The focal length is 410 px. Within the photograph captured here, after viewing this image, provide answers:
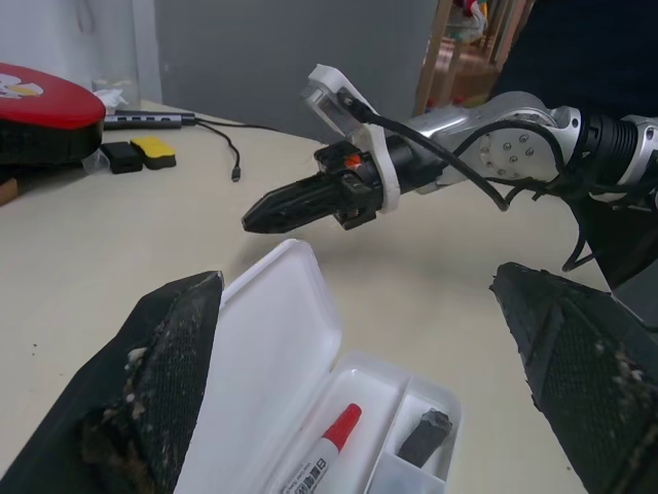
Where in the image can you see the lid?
[269,354]

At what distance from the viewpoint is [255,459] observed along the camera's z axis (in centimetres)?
21.3

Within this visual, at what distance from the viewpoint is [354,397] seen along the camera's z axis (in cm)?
26.3

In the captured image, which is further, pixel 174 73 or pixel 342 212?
pixel 174 73

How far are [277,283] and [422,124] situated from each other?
0.169 metres

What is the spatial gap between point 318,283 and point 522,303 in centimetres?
17.9

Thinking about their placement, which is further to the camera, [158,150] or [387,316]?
[158,150]

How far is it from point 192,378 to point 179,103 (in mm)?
873

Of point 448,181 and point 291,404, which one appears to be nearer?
point 291,404

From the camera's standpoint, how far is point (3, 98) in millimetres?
379

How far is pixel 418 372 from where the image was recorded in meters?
0.286

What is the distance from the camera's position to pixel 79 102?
0.447 metres

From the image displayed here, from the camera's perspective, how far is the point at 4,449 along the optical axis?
21.1 cm

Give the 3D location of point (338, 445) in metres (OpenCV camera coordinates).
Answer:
(0.005, 0.113, 0.231)

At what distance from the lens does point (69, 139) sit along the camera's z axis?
0.413 metres

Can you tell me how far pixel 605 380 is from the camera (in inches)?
2.53

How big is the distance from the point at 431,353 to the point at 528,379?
221 mm

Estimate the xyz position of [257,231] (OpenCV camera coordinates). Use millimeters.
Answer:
(-55, -13, 312)
